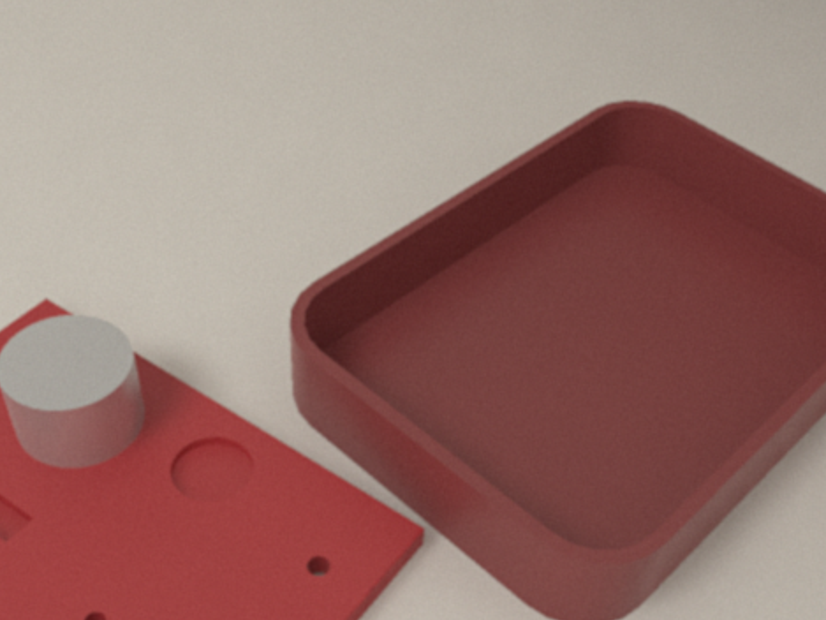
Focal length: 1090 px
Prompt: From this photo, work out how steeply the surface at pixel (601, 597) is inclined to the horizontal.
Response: About 90 degrees.

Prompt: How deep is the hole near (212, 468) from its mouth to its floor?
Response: About 4 millimetres.

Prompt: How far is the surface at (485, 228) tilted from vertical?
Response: About 0 degrees.

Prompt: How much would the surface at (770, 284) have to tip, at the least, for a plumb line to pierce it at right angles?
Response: About 0 degrees.

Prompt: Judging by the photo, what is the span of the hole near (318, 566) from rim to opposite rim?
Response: About 7 millimetres.

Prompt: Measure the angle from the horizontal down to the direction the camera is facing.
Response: About 44 degrees.

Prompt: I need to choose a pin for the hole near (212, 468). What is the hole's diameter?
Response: About 25 millimetres.

